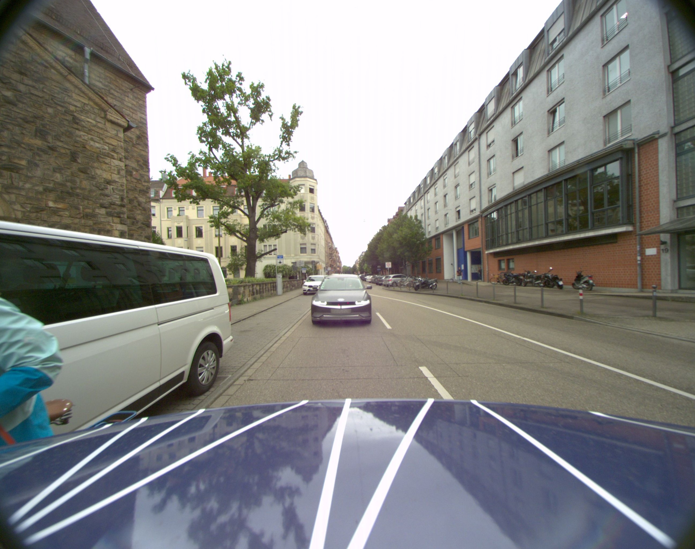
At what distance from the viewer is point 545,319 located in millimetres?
8908

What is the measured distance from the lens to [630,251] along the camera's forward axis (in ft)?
40.1

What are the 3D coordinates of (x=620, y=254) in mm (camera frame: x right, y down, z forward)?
(14114, -1174, 12705)

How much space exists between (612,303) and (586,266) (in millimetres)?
5328

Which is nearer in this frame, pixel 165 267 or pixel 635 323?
pixel 165 267

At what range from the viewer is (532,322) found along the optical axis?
27.4ft

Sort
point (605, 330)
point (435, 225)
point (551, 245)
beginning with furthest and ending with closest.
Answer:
1. point (435, 225)
2. point (551, 245)
3. point (605, 330)

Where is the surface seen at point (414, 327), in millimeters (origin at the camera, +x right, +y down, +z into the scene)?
(2076, 1588, 7730)

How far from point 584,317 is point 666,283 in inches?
276

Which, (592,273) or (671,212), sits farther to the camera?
(592,273)

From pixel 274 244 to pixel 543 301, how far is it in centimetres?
3919

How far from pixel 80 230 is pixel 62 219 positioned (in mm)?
453

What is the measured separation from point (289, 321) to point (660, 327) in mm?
10905

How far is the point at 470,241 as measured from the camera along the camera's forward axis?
92.0ft

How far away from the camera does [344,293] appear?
27.5ft

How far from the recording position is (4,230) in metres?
6.08

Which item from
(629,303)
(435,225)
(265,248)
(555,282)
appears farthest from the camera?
(265,248)

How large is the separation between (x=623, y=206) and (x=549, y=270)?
19.6ft

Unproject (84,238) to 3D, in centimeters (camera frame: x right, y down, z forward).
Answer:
(-802, -118, 740)

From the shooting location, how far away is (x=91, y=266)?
6.63 ft

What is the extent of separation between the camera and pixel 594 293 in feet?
43.5

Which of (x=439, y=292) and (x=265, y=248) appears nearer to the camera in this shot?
(x=439, y=292)

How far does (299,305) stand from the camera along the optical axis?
13582 millimetres
